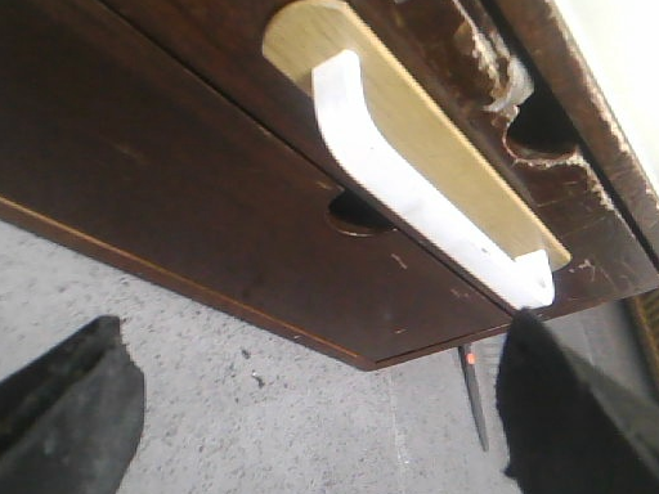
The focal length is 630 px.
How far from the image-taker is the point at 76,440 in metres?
0.08

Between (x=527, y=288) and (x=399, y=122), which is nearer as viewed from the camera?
(x=399, y=122)

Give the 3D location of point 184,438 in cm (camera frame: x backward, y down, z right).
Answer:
(-28.6, 8.5, -6.5)

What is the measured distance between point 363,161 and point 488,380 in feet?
1.61

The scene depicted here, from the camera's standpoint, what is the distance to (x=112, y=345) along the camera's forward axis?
0.314ft

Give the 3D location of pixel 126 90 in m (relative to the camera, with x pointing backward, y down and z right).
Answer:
(-0.191, -0.048, -0.062)

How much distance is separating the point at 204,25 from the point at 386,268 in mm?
158

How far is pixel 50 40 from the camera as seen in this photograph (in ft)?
0.57

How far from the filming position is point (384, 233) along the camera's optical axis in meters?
0.27

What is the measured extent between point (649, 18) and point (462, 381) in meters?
0.42

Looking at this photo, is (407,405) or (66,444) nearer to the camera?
(66,444)

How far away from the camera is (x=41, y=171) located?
0.22 m

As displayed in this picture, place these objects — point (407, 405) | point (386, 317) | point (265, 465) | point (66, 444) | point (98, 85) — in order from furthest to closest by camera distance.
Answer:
point (407, 405), point (386, 317), point (265, 465), point (98, 85), point (66, 444)

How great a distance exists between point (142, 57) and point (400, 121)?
8.0cm

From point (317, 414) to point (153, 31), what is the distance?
0.26 metres

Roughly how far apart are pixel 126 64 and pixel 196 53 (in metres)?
0.02

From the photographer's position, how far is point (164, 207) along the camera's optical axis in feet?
0.81

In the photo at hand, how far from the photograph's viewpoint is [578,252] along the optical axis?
0.29 metres

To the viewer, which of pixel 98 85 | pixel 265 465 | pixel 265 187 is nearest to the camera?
pixel 98 85

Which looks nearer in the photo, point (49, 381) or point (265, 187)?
point (49, 381)

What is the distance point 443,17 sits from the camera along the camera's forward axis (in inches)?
6.86

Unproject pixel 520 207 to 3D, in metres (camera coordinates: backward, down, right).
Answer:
(-0.245, -0.015, 0.074)

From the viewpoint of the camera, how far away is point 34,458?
2.93 inches
